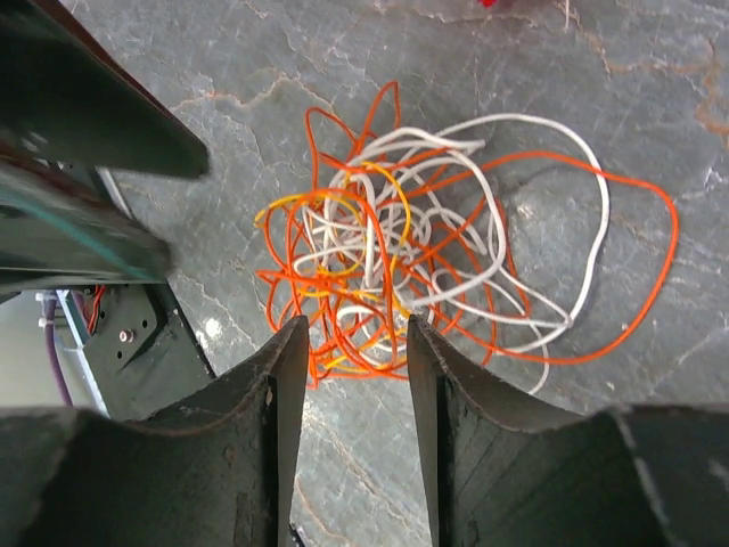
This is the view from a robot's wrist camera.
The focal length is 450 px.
distance camera the surface at column 140, row 17
No need to be exact.
=> Approx. 0.37 m
What depth would a depth sensor at the camera report for the surface at column 486, row 144? No need to be exact.
=> Approx. 0.22 m
hey which is further back, the surface at column 109, row 24 or the surface at column 65, row 146
=> The surface at column 109, row 24
At what distance from the camera does the surface at column 146, row 80 appear? No need to be exact.
=> Approx. 0.37 m
The surface at column 443, row 225: more than 0.3 m from the lens or not? Answer yes or no.
=> No
